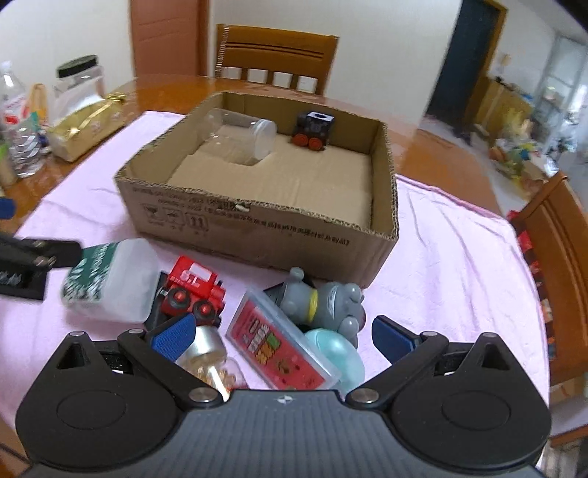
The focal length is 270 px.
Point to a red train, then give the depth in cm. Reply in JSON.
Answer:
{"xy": [195, 287], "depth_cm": 20.3}

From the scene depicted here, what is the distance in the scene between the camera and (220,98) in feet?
1.170

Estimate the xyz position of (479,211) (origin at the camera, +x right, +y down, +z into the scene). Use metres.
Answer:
(0.318, -0.067, 0.367)

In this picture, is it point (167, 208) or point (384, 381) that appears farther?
point (167, 208)

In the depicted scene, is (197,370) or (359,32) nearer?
(197,370)

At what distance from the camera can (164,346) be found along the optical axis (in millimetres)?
97

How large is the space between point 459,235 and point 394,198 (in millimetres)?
173

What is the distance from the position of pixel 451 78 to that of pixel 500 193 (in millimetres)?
1847

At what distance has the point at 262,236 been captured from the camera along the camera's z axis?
0.223m

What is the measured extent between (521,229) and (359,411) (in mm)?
629

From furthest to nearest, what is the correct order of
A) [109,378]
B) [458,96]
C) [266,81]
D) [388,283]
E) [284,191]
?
[458,96], [266,81], [284,191], [388,283], [109,378]

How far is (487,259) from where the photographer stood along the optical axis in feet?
0.994

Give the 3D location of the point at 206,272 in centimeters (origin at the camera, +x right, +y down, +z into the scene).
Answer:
(-6.6, 1.6, 21.9)

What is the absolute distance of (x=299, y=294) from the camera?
19.4 centimetres

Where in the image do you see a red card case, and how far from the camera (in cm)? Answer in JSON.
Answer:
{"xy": [279, 342], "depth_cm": 17.8}

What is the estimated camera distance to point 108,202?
28.8 cm

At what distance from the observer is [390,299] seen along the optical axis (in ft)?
0.840

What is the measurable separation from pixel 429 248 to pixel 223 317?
0.250 metres

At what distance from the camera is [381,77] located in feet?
5.253
